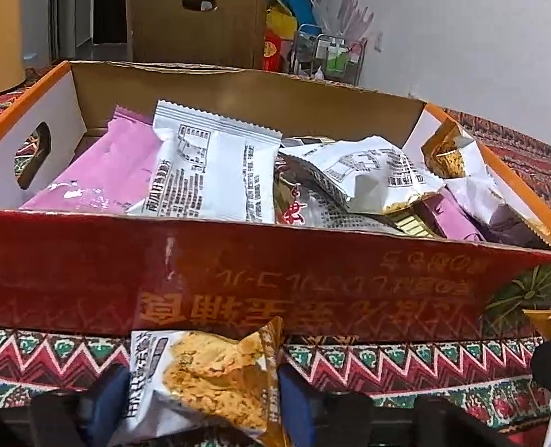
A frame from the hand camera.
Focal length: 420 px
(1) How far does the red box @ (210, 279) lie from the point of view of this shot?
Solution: About 153 mm
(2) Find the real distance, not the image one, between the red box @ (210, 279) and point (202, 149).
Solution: About 68 mm
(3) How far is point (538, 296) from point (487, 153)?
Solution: About 127 mm
